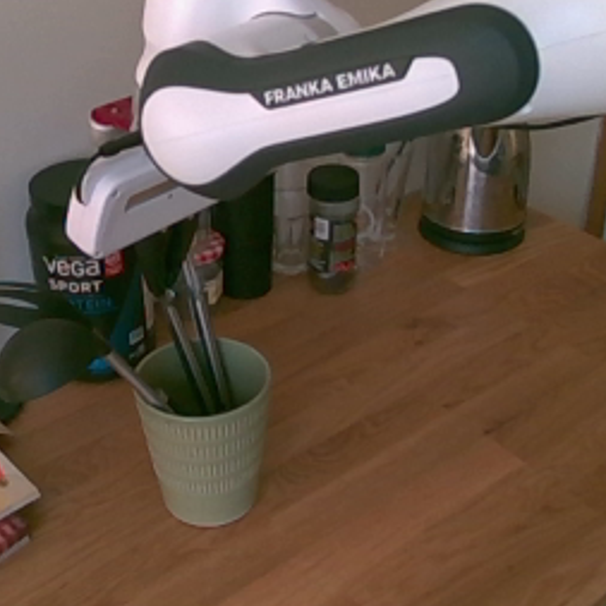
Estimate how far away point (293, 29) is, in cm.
61.9
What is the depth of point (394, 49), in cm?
49.1
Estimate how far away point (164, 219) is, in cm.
77.9
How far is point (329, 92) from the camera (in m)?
0.517
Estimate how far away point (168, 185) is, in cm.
76.0
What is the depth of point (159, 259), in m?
0.825
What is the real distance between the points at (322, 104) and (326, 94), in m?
0.007
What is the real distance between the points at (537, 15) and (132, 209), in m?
0.369
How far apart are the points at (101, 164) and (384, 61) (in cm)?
27.8
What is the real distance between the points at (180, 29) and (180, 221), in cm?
20.4
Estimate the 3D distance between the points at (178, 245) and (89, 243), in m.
0.117
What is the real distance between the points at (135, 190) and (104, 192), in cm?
2.9
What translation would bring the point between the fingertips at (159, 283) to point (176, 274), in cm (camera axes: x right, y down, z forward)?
1.6, -0.9, -1.2
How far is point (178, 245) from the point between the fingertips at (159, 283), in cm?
5.6
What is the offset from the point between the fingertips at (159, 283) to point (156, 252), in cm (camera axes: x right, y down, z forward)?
0.3, -2.9, -5.1
